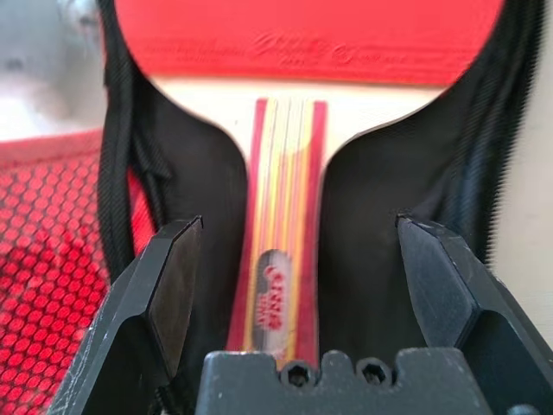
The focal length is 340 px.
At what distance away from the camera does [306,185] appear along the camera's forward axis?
0.375 ft

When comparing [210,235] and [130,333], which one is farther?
[210,235]

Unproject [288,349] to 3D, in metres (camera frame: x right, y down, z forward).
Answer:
(0.005, 0.046, 0.110)

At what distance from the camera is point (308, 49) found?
11.7 centimetres

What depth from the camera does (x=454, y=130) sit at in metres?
0.130

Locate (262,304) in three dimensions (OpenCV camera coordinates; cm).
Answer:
(-0.3, 3.2, 11.1)

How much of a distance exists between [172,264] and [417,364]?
0.207 feet

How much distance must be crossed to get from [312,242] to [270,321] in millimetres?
29

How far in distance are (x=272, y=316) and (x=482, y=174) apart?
89 mm

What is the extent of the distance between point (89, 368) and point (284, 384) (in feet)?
0.120

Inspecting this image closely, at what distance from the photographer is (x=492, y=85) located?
0.127 m

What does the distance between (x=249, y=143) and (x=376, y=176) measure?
1.91 inches

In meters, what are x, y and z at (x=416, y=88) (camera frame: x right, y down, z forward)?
(0.049, -0.040, 0.114)

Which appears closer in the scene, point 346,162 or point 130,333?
point 130,333

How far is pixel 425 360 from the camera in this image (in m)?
0.061

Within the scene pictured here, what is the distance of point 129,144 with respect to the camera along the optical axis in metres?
0.131

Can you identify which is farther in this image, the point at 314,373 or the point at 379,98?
the point at 379,98

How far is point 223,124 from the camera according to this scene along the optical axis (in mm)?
120

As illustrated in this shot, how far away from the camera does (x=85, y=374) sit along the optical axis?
62 mm

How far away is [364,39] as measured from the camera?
0.114 m

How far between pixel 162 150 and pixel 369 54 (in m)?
0.084
